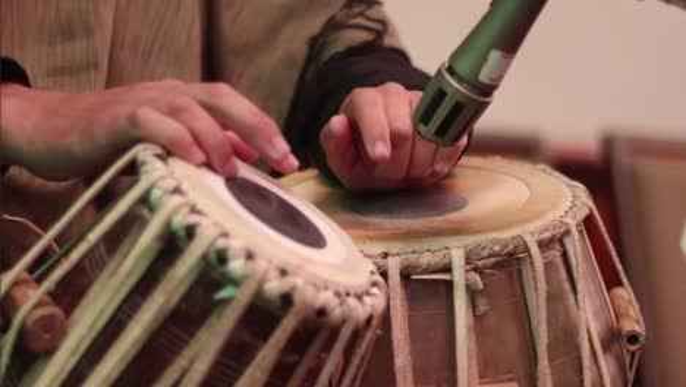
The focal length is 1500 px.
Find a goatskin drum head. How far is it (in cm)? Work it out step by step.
Position in the image: (446, 204)
Edge pixels: (285, 183), (572, 198)
Size in the image = sqrt((572 - 285)**2 + (198 - 183)**2) = 287 px
Real size ~ 21.3 cm
Depth = focal length * real size / size in the image = 1500 * 21.3 / 287 = 111.3 cm
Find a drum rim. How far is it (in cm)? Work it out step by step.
Position in the image: (482, 241)
Edge pixels: (286, 185), (588, 211)
Size in the image = sqrt((588 - 286)**2 + (211 - 185)**2) = 303 px
Real size ~ 20.7 cm
Depth = focal length * real size / size in the image = 1500 * 20.7 / 303 = 102.5 cm
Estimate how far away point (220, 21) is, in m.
1.300
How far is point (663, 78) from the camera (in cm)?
165.2
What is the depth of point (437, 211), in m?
1.097
